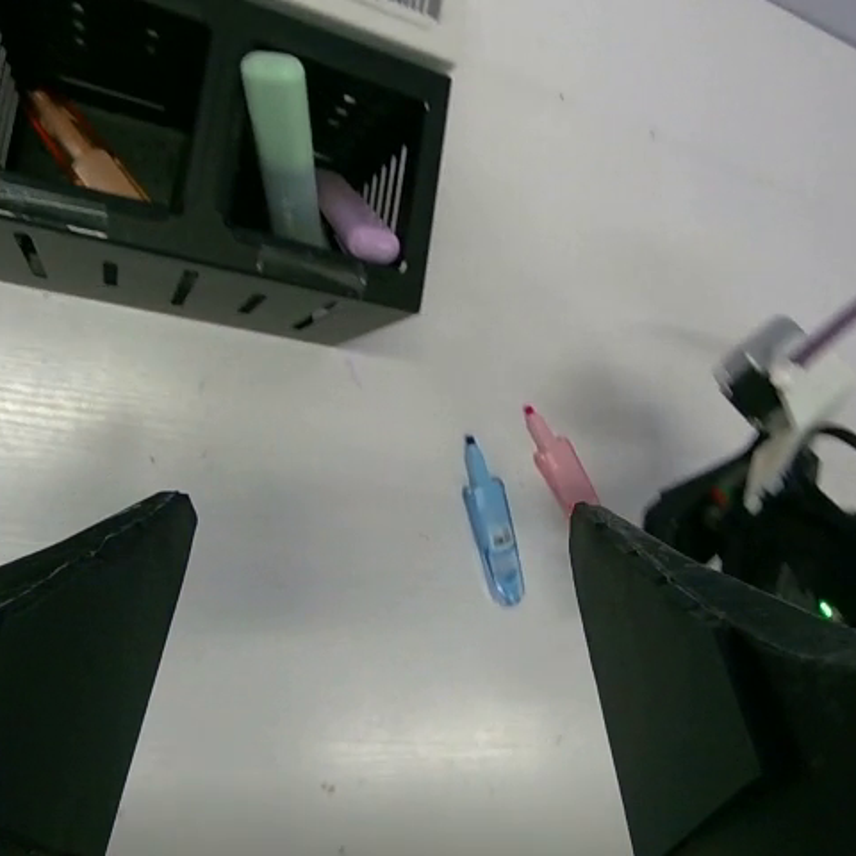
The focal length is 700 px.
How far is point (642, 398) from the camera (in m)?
0.51
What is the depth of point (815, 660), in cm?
6.3
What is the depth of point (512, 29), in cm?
47.0
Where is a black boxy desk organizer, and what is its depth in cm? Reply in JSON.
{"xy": [148, 66], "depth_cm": 30.5}
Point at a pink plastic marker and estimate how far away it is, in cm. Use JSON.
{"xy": [557, 462], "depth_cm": 47.0}
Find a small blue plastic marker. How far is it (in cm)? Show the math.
Pixel: (485, 498)
Endpoints: (471, 435), (509, 605)
Size in the image = √((509 − 471)² + (605 − 435)²) = 174 px
Physical size ≈ 11.3 cm
Distance = focal length × physical size ÷ size in the image = 700 × 11.3 ÷ 174 = 45.5 cm
